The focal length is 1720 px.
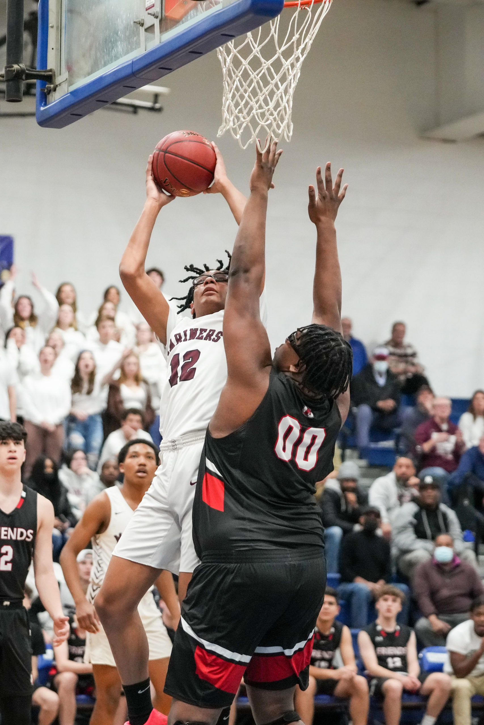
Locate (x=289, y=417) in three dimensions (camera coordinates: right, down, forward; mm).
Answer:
(178, 209, 6473)

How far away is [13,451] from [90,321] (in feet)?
40.8

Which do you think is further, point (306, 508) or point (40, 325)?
point (40, 325)

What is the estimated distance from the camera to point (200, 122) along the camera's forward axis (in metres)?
26.9

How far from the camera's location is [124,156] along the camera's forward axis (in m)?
26.4

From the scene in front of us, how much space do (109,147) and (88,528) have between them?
15.9 meters

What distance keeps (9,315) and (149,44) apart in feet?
45.6

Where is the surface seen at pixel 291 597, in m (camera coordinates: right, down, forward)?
(0.19, 0.87, 6.37)

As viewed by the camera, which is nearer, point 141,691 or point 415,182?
point 141,691

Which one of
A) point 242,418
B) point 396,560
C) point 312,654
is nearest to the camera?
point 242,418

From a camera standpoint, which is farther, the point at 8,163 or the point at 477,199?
the point at 477,199

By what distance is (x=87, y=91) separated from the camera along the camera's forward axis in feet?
26.9

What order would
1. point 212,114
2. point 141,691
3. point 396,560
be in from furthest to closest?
point 212,114 → point 396,560 → point 141,691

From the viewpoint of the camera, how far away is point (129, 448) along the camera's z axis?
1111 cm

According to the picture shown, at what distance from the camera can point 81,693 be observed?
1452cm

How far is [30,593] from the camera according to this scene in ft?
47.9

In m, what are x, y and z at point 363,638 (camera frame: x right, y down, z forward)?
(1.10, 2.49, 15.48)

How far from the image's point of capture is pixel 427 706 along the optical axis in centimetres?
1535

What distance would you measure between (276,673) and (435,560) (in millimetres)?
10858

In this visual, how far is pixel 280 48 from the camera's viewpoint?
1030 cm

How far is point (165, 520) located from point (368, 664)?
26.7 feet

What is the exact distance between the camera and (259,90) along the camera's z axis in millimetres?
11107

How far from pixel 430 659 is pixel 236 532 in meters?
10.2
